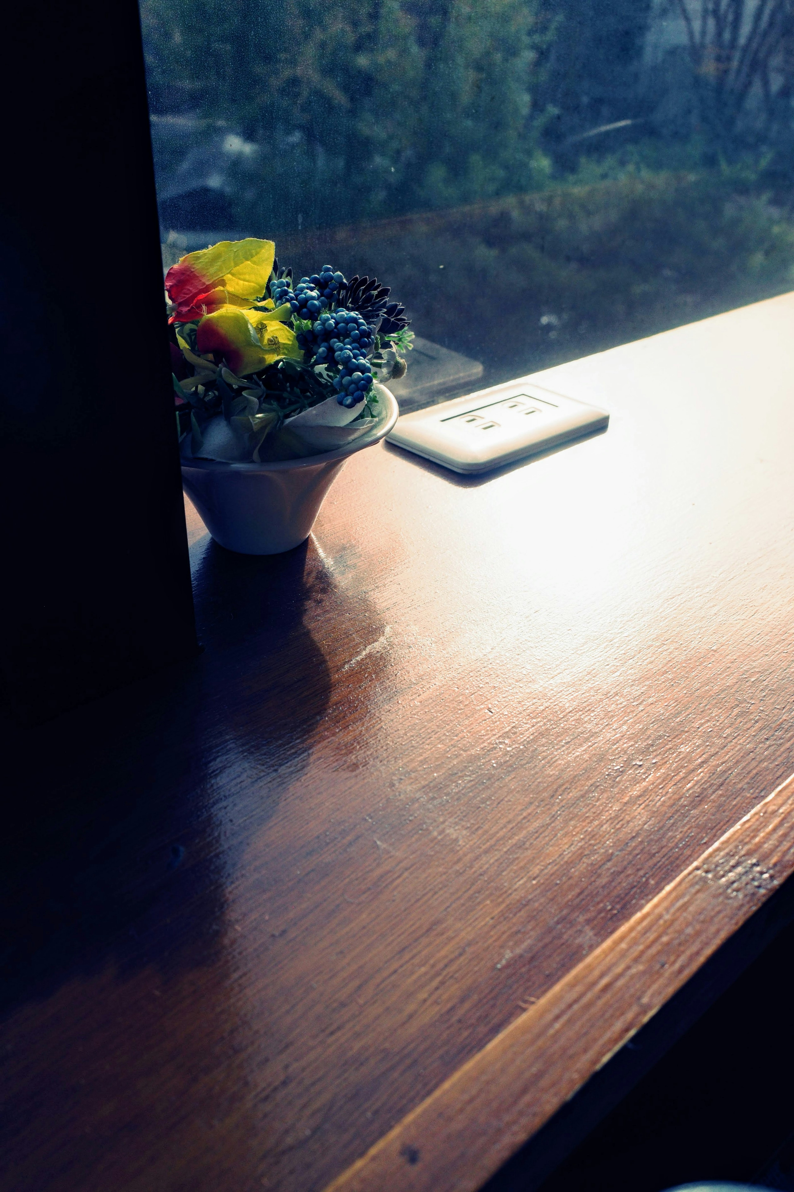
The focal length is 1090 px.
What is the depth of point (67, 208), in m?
0.378
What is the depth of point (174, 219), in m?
0.645
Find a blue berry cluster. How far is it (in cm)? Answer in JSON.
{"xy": [343, 352], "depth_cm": 50.7}
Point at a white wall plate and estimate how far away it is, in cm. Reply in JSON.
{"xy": [495, 426], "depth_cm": 68.8}
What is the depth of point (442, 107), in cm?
72.4
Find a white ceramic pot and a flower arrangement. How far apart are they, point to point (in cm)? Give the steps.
White ceramic pot: at (270, 492), depth: about 52.0 cm
Flower arrangement: at (275, 353), depth: about 51.1 cm
Offset across the image: about 6.5 cm
Depth offset = 52.0 - 51.1 = 0.9 cm
Straight-line distance = sqrt(offset across the image^2 + depth offset^2) = sqrt(6.5^2 + 0.9^2) = 6.6 cm
